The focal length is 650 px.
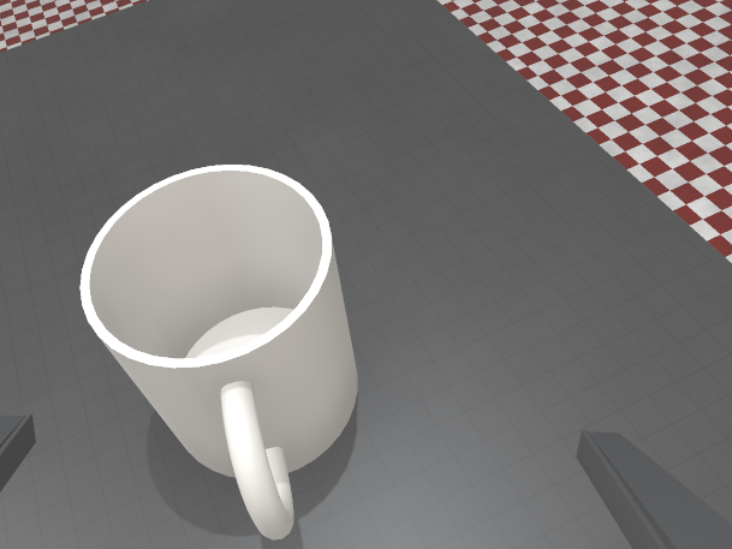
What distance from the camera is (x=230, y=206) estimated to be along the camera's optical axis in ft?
0.790

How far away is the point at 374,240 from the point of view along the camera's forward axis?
0.319 metres

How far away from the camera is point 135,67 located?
1.395 ft

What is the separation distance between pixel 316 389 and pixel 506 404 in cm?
8.5

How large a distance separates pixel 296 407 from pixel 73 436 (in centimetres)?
11.5

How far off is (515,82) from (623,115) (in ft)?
3.240

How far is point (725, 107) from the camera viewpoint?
1255 millimetres

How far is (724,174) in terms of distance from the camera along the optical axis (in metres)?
1.157

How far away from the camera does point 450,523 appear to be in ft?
0.781

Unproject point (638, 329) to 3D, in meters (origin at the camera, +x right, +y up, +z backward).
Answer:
(0.113, -0.023, -0.280)

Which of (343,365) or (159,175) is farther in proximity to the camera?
(159,175)

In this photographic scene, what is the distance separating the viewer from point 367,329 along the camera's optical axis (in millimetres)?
289

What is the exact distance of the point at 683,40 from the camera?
1.384m

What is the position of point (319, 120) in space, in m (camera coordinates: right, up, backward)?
(-0.027, 0.089, -0.377)

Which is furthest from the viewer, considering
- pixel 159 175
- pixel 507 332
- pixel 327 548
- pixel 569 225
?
pixel 159 175

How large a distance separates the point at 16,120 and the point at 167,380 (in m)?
0.301
